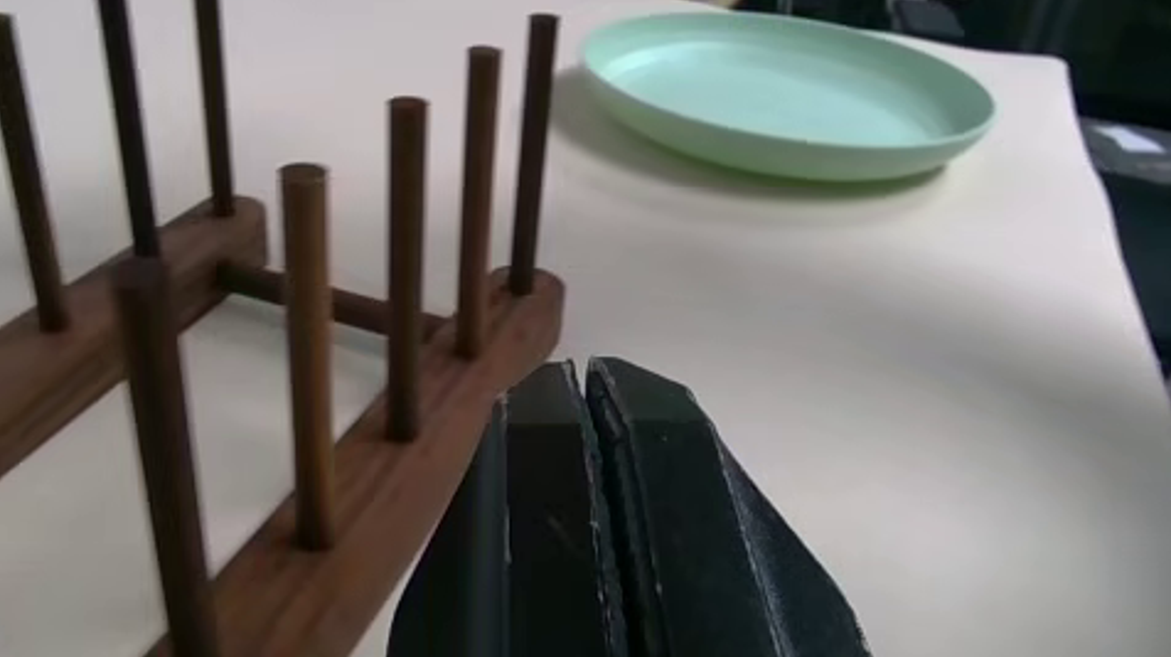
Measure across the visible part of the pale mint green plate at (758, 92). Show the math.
Actual span ≈ 18.9 cm
Endpoints: (583, 65), (987, 128)
Apparent span = √((987 - 583)² + (128 - 65)²) = 409 px
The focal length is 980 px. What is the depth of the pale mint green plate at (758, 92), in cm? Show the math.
Depth = focal length × actual span / apparent span = 980 × 18.9 / 409 = 45.3 cm
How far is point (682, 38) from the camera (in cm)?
54.4
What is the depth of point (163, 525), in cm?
13.7
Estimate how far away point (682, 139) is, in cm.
40.5
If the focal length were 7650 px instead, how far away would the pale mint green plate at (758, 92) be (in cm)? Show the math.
Depth = focal length × actual span / apparent span = 7650 × 18.9 / 409 = 353.5 cm
